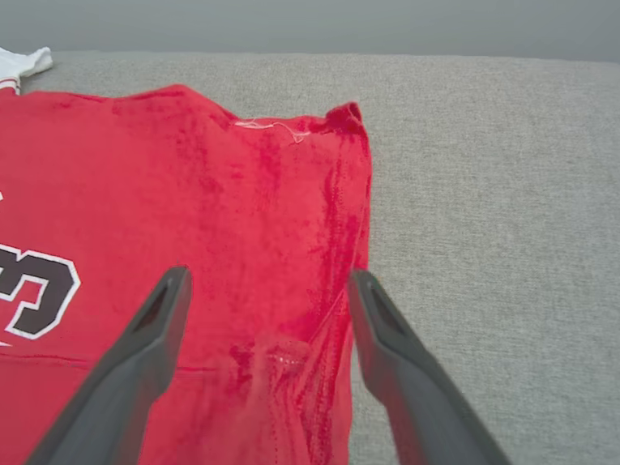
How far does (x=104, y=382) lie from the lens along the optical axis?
0.217 ft

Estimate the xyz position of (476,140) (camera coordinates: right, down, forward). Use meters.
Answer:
(0.096, -0.054, 0.250)

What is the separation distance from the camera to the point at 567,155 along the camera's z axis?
0.247 metres

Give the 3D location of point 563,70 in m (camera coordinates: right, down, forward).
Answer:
(0.170, -0.110, 0.292)

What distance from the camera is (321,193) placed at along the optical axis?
21.6 cm

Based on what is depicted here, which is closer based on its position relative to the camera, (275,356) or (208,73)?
(275,356)

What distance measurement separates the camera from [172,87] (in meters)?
0.251

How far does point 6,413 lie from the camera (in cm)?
15.1

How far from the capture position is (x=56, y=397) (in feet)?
0.510

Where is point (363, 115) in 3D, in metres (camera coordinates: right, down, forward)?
(0.033, -0.073, 0.258)

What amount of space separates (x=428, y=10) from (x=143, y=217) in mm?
357

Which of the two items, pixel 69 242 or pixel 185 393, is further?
pixel 69 242

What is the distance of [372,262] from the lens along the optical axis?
20.2cm

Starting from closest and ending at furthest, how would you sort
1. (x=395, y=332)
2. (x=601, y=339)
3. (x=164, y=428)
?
(x=395, y=332) → (x=164, y=428) → (x=601, y=339)

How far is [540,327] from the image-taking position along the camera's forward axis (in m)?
0.191

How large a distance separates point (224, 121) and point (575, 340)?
211 mm

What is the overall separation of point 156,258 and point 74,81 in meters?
0.184

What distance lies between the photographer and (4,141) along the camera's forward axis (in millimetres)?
233

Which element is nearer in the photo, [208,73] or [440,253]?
[440,253]

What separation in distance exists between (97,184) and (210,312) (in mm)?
107

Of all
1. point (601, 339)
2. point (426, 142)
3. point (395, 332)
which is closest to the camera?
point (395, 332)

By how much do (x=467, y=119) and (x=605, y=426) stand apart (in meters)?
0.173

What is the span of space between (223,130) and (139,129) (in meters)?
0.055
